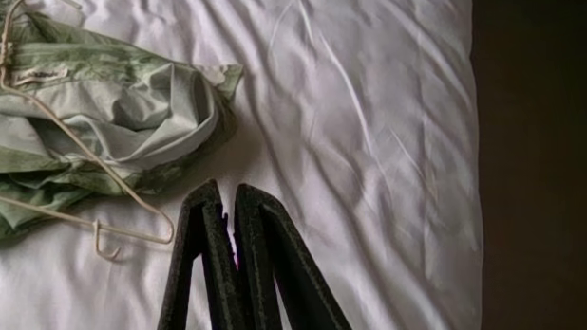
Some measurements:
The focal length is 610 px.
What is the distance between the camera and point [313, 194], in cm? 60.7 cm
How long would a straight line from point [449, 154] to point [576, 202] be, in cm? 89.9 cm
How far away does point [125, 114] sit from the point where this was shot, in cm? 55.6 cm
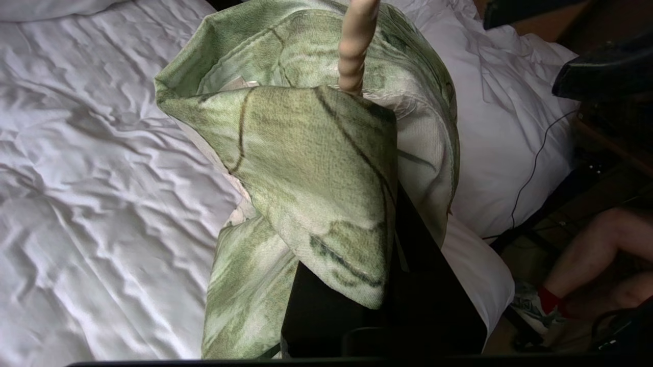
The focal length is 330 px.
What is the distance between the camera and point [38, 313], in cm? 35.5 cm
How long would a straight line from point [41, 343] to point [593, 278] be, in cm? 148.7 cm
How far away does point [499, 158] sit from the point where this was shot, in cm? 106.4 cm
